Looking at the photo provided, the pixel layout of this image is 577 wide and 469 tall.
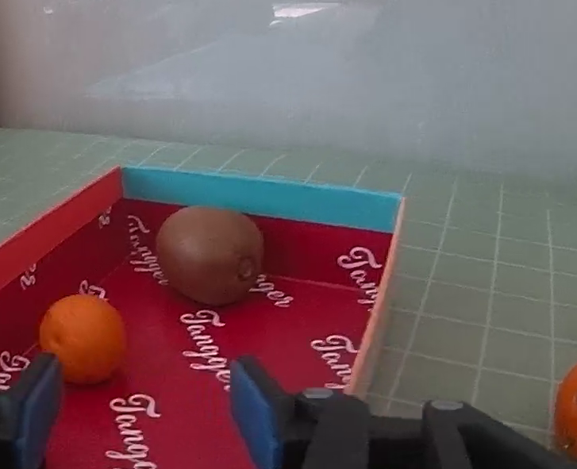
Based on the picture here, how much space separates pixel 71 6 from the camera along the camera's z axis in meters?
0.583

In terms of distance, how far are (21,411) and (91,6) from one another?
580 mm

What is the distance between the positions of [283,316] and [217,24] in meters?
0.341

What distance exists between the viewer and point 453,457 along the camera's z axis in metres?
0.077

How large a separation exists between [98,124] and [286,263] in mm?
394

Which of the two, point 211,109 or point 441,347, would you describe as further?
point 211,109

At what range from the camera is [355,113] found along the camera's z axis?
52.5 cm

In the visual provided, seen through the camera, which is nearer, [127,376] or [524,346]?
[127,376]

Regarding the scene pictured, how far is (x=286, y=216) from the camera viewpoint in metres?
0.320

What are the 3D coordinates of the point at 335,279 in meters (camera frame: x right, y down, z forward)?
(0.026, 0.025, 0.326)

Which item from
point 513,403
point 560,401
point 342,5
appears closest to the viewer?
point 560,401

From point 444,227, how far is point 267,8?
26.2cm

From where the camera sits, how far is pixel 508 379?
260mm

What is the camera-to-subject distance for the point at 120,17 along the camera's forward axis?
567mm

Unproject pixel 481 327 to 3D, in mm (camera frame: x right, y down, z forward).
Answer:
(102, 47, 295)

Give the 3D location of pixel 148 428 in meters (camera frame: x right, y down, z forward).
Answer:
(-0.055, 0.080, 0.230)

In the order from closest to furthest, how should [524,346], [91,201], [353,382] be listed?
1. [353,382]
2. [524,346]
3. [91,201]

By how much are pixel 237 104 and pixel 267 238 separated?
27.0cm

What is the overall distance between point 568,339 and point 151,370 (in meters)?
0.212

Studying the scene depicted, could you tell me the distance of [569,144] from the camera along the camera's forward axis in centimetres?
45.9

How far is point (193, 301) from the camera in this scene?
1.029 feet

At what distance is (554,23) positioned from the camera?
42.5 centimetres

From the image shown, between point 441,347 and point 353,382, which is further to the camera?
point 441,347
